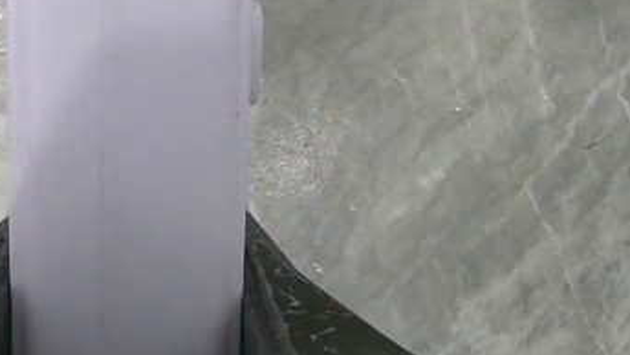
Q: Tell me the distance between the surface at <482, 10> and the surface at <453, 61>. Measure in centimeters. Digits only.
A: 1.5
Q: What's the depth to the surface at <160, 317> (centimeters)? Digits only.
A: 10.3
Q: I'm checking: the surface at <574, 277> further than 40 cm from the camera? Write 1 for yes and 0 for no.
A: 0
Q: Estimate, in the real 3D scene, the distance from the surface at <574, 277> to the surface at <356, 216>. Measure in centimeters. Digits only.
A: 6.8
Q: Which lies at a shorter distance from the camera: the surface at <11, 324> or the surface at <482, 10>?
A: surface at <11, 324>
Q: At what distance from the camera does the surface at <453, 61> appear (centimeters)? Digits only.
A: 21.3
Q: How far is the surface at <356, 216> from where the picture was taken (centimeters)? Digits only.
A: 22.4
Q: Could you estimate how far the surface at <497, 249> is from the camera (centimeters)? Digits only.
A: 23.6
